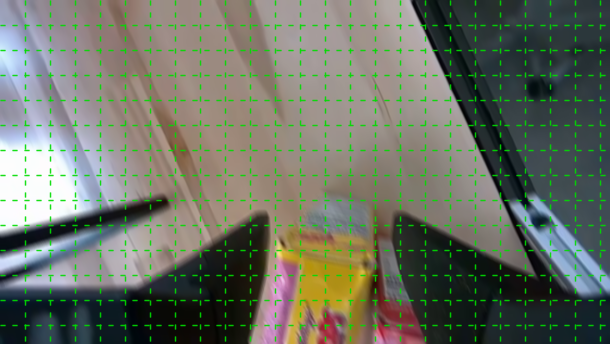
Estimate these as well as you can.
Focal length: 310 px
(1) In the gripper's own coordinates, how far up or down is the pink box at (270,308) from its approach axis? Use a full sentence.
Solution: Seen from the wrist camera, the pink box at (270,308) sits off the gripper axis vertically, at 5.8 centimetres down.
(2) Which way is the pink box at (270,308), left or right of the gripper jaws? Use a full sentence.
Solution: For alignment with the pink box at (270,308), the direction of travel is left.
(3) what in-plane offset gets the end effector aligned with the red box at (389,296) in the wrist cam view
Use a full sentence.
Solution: The horizontal and vertical correction to target the red box at (389,296) is 3.1 centimetres to the right and 5.5 centimetres down.
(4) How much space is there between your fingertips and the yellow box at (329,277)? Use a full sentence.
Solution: The straight-line distance between the gripper tips and the yellow box at (329,277) is 4.0 centimetres.
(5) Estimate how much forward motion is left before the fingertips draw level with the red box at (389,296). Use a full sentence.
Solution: Depth-wise, along the approach, the red box at (389,296) lies in front of the fingers by 2.8 centimetres.
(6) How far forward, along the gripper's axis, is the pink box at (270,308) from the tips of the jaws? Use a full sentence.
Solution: Projected onto the approach axis, the distance from the fingertips to the pink box at (270,308) comes to 2.4 centimetres.
